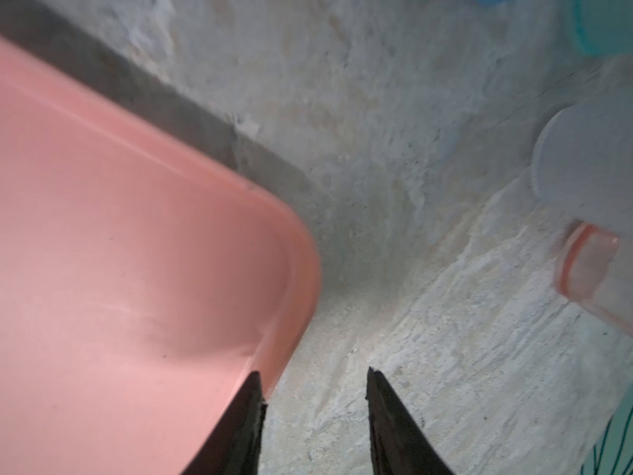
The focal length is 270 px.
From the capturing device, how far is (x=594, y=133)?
114 mm

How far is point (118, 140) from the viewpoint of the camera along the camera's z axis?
8.4 cm

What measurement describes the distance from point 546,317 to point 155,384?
0.254 m

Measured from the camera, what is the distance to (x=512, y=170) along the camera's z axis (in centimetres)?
14.4

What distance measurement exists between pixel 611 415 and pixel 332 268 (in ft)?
1.443

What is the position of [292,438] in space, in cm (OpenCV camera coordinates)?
(-1.2, 9.6, 13.8)

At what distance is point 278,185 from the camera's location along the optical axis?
3.82 inches

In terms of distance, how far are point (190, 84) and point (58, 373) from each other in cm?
9.8

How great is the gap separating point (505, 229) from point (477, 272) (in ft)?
0.090

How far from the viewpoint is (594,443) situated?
32.8 centimetres

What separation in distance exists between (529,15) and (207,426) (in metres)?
0.221

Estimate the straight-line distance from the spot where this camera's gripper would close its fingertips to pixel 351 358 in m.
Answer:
0.047

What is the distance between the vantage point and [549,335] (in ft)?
0.697

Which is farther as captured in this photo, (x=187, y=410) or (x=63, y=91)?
(x=187, y=410)

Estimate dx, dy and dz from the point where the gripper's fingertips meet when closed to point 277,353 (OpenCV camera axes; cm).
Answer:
(-1.7, 0.2, 3.2)

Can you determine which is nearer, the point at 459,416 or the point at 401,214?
the point at 401,214

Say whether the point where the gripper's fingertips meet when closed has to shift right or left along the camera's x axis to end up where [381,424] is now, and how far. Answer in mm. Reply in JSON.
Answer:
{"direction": "right", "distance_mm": 20}

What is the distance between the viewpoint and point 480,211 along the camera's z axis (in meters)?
0.144

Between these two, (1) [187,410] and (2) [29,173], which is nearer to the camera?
(2) [29,173]

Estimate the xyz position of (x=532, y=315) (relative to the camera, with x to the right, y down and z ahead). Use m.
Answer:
(0.153, 0.052, 0.195)

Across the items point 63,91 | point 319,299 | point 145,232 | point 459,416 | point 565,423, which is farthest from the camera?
point 565,423

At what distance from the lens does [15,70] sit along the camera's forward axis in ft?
0.223

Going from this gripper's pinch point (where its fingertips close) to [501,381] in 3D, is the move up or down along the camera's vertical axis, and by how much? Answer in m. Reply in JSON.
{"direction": "down", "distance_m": 0.051}

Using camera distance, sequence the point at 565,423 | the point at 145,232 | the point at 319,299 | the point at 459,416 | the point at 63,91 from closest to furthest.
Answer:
the point at 63,91 < the point at 145,232 < the point at 319,299 < the point at 459,416 < the point at 565,423

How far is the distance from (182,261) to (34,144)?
0.054 meters

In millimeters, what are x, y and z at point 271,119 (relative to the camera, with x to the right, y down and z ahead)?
(-15, -37, 90)

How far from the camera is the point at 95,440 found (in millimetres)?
98
